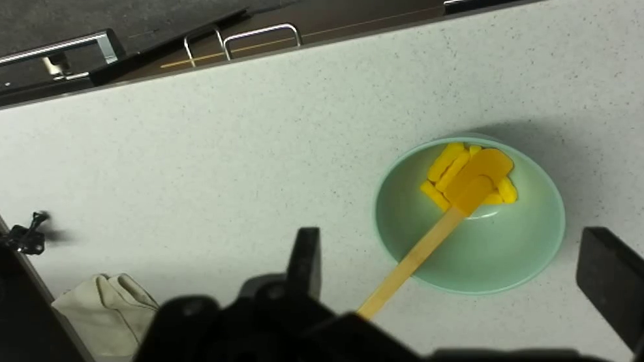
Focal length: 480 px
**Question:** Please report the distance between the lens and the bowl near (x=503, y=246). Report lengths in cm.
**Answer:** 46.9 centimetres.

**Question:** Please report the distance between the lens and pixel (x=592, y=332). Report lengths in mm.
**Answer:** 545 millimetres.

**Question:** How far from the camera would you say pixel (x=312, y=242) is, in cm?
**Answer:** 14.4 centimetres.

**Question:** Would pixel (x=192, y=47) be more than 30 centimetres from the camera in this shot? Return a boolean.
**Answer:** True

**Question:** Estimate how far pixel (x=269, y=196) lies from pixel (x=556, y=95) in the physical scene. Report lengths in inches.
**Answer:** 13.3 inches.

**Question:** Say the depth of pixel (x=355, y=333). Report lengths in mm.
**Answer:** 93 millimetres.

